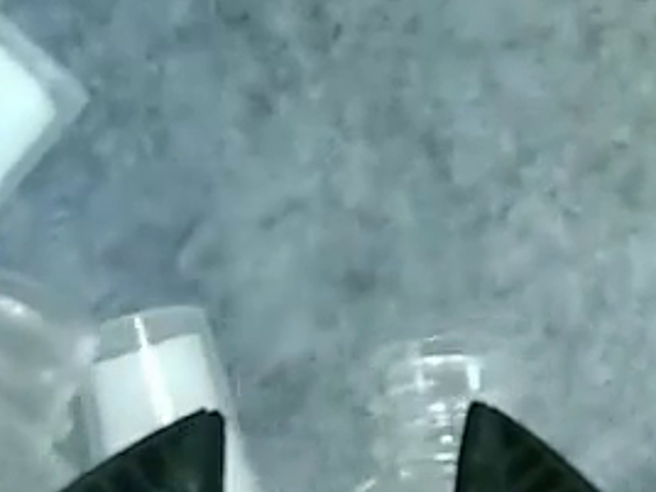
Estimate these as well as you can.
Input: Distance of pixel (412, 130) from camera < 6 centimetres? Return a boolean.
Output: false
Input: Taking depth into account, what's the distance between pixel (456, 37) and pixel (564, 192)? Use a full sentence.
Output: A string stretched from pixel (456, 37) to pixel (564, 192) would measure 2.6 centimetres.
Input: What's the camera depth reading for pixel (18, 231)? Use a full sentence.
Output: Pixel (18, 231) lies at roughly 13.6 centimetres from the camera.
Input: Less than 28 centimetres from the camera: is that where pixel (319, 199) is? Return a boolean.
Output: true
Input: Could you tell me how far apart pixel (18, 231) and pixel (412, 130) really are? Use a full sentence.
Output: Between pixel (18, 231) and pixel (412, 130), the distance is 5.2 centimetres.
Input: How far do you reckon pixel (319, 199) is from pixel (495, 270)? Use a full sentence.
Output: The direct distance between pixel (319, 199) and pixel (495, 270) works out to 2.7 centimetres.
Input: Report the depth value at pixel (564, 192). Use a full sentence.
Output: Pixel (564, 192) lies at roughly 15.1 centimetres from the camera.
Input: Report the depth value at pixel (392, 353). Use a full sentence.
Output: Pixel (392, 353) sits 14.9 centimetres from the camera.
